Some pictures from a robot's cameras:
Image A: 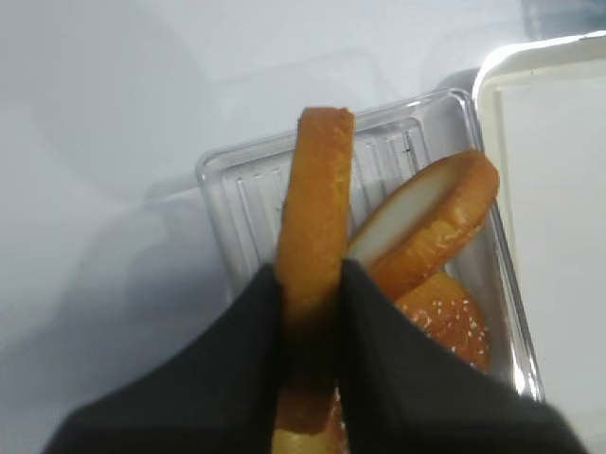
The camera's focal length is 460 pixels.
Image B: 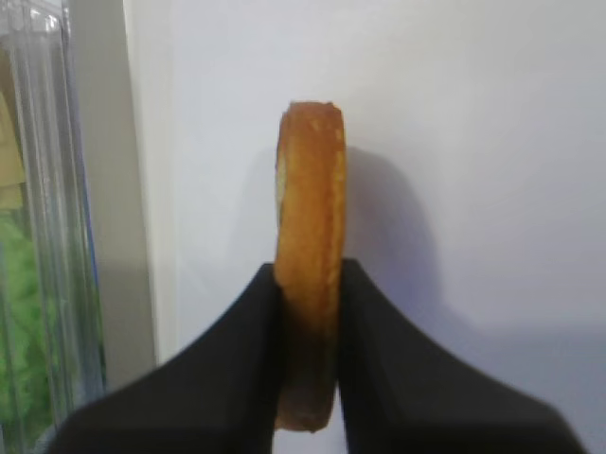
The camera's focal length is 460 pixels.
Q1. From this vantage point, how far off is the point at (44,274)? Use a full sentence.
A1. Looking through the camera, the point at (44,274) is about 0.193 meters away.

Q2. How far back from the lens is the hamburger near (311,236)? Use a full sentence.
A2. Seen from the camera, the hamburger near (311,236) lies at a depth of 0.102 meters.

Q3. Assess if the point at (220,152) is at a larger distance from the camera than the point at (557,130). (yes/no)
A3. yes

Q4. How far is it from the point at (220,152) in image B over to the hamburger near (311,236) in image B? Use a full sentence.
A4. Measured point to point, the point at (220,152) in image B and the hamburger near (311,236) in image B are 0.107 meters apart.

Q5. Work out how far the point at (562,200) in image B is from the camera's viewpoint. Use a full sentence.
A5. In camera coordinates, the point at (562,200) in image B has a depth of 0.164 meters.

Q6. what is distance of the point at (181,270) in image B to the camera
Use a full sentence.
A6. The camera is separated from the point at (181,270) in image B by 0.213 meters.

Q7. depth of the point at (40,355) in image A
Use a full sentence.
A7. Looking through the camera, the point at (40,355) in image A is about 0.255 meters away.

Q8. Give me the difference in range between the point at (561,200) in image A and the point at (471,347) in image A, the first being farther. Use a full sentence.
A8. The front-to-back separation from the point at (471,347) in image A back to the point at (561,200) in image A is 0.047 meters.

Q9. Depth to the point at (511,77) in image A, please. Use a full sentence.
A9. The distance between the lens and the point at (511,77) in image A is 0.271 meters.

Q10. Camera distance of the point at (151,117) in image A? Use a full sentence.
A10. The distance between the lens and the point at (151,117) in image A is 0.255 meters.

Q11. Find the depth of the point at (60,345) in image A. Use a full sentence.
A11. The image puts the point at (60,345) in image A at a depth of 0.256 meters.

